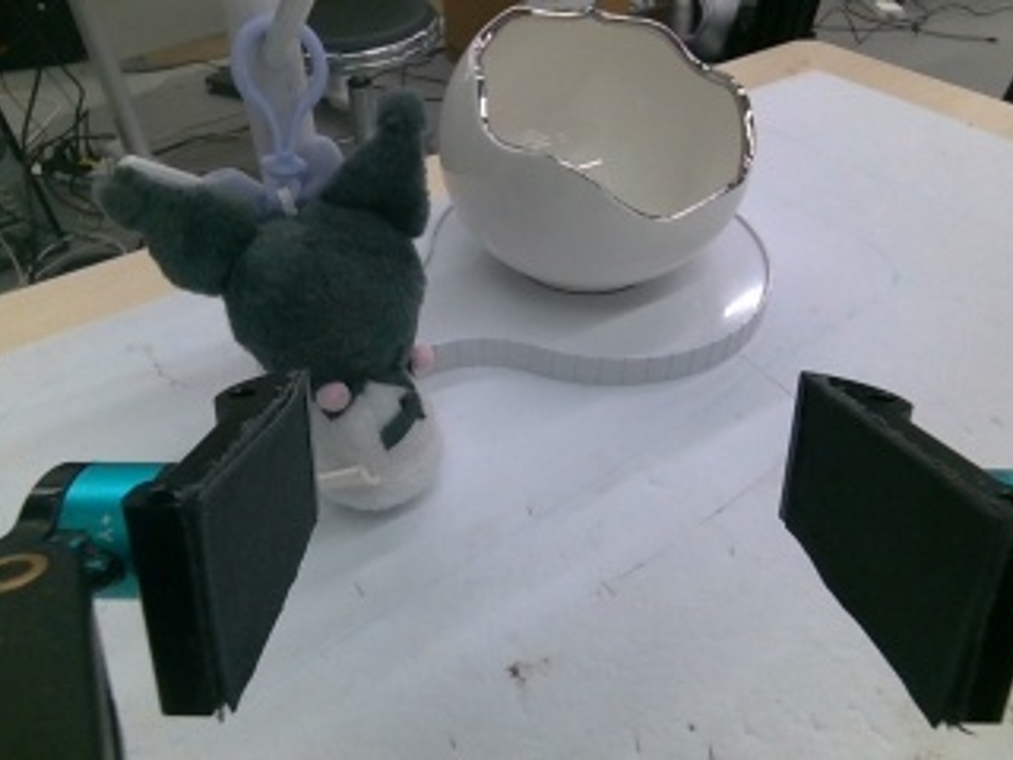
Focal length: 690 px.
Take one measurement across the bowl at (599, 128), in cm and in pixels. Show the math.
True span ≈ 13.1 cm
Edge pixels: (440, 143), (753, 158)
Span in pixels = √((753 - 440)² + (158 - 143)²) = 313 px
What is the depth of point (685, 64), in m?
0.31
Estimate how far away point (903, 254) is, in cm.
36.1
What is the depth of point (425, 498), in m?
0.25
